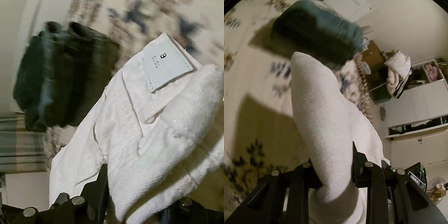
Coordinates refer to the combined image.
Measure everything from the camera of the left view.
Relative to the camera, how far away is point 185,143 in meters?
0.070

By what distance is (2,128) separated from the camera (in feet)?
7.755

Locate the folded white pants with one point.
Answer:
(159, 128)

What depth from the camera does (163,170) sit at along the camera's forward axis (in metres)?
0.074

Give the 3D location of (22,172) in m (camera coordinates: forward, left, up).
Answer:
(1.960, 1.299, -0.820)

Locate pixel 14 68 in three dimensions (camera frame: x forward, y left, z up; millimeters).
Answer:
(2142, 1517, 693)

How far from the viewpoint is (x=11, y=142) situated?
2.213 m

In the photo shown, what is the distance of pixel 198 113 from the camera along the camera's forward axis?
69mm

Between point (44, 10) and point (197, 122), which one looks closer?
point (197, 122)

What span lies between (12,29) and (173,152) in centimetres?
250.7

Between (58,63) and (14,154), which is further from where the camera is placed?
(14,154)

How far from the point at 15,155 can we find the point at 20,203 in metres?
0.734

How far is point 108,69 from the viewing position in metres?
0.548

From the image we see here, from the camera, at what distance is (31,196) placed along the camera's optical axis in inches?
68.39

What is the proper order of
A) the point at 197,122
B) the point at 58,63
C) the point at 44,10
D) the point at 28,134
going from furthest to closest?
the point at 28,134 → the point at 44,10 → the point at 58,63 → the point at 197,122

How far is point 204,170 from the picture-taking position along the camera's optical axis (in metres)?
0.076

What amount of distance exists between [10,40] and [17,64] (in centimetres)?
39.9

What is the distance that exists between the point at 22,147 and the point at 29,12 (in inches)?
76.38
